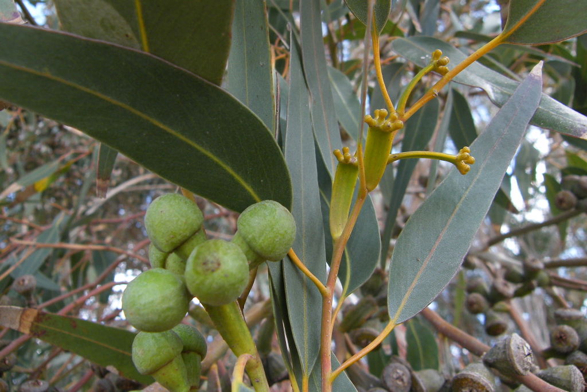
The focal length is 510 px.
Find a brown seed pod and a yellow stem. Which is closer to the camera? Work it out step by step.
Brown seed pod: pixel (510, 356), depth ~ 15.1 cm
Yellow stem: pixel (450, 76), depth ~ 12.8 cm
Depths: 12.8 < 15.1
Closer: yellow stem
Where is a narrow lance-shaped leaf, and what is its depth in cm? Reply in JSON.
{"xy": [304, 220], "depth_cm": 13.3}
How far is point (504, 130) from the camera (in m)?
0.151
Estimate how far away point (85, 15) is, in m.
0.101
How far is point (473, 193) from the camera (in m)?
0.148
